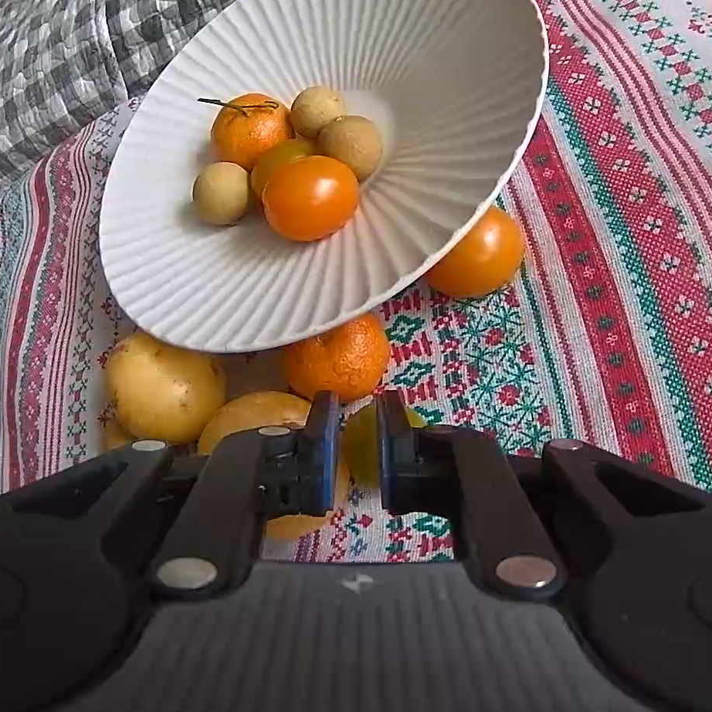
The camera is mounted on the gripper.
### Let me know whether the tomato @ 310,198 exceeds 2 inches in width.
no

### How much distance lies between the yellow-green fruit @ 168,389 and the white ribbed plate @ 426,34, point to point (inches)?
7.0

